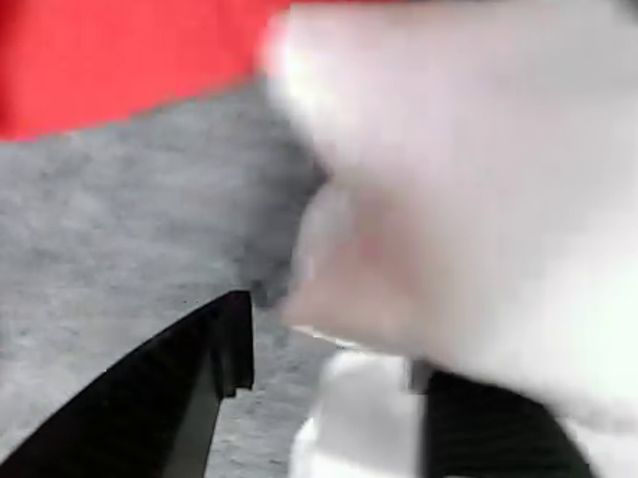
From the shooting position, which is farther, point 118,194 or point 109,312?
point 109,312

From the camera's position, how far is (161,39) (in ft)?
0.233

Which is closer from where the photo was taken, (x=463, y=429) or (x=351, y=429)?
(x=463, y=429)

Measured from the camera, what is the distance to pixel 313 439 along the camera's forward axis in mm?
161

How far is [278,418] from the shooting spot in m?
0.159

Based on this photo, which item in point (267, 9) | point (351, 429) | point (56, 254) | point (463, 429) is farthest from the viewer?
point (351, 429)

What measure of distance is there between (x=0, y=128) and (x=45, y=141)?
0.71 inches

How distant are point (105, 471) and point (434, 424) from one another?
0.045 m

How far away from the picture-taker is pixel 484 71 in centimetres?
8.1

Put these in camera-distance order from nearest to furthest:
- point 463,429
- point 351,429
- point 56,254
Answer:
point 463,429 < point 56,254 < point 351,429

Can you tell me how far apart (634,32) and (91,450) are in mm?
87

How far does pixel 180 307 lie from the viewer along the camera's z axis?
0.127m

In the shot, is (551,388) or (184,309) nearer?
(551,388)

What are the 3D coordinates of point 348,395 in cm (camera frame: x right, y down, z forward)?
(0.6, 3.4, 14.7)

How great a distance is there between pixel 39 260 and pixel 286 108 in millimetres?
57

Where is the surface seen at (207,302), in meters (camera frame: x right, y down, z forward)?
(-0.021, 0.012, 0.122)

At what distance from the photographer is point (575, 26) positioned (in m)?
0.080

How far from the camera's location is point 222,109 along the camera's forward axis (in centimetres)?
9.2

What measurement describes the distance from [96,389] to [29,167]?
3.6 centimetres

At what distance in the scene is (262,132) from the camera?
0.095 meters

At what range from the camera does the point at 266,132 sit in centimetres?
9.5

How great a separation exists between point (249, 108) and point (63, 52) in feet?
0.090

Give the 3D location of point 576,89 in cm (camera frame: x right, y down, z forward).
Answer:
(3.1, -1.8, 8.2)
